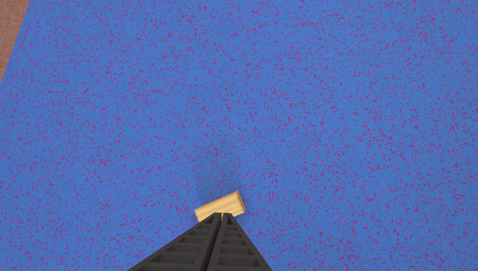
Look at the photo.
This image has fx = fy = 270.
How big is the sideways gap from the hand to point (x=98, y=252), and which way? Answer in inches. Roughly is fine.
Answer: Centering the tool tip on point (x=98, y=252) calls for a sideways translation of 6 in left.
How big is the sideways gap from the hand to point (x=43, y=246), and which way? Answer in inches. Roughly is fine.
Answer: Centering the tool tip on point (x=43, y=246) calls for a sideways translation of 8 in left.
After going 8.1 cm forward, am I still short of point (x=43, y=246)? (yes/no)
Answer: yes
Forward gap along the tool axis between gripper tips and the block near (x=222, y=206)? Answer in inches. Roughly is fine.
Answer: Along where the gripper points, the separation between its tips and the block near (x=222, y=206) is 4 in.
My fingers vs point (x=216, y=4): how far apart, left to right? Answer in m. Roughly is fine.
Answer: Measured left/right from the fingertips, point (x=216, y=4) sits 0.02 m left.
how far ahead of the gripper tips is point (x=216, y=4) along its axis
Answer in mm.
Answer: Projected onto the approach axis, the distance from the fingertips to point (x=216, y=4) comes to 175 mm.
